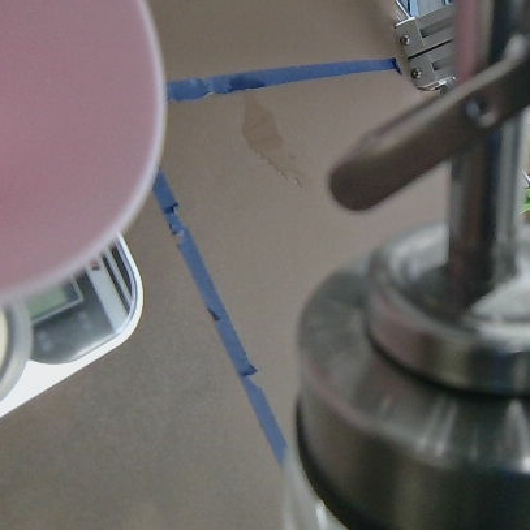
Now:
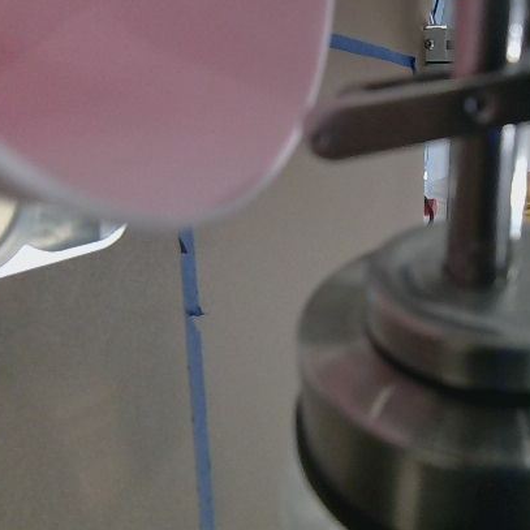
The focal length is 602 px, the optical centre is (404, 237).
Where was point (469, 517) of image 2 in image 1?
moved
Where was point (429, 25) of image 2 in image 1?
[399, 22]
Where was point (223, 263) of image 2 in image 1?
[262, 317]
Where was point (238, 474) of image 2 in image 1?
hidden
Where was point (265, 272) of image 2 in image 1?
hidden
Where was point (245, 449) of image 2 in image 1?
hidden
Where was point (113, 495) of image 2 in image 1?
out of view
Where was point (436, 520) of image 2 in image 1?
moved
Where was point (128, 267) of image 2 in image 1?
[165, 351]
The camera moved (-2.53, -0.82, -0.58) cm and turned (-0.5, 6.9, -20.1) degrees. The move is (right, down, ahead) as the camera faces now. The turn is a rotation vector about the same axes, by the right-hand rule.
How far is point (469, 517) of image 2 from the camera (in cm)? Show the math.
Same point in image 1: it moved, so can't triangulate
Depth by eye ≈ 11.0 cm
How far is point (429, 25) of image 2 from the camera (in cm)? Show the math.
Same point in image 1: (399, 22)
Lens distortion: small
With the camera's turn undone = (399, 22) rotated by (0.5, -6.9, 20.1) degrees = (403, 15)
Parallax in x = 403 - 429 = -26 px
Pixels from centre = 403 - 404 = -1 px
Depth = (focal length * move right - pixels from centre * move ahead) / parallax = (602 * (-2.53) - (-1) * (-0.58)) / (-26) = (-1523.06 - 0.58) / (-26) = -1523.64 / (-26) = 58.6 cm
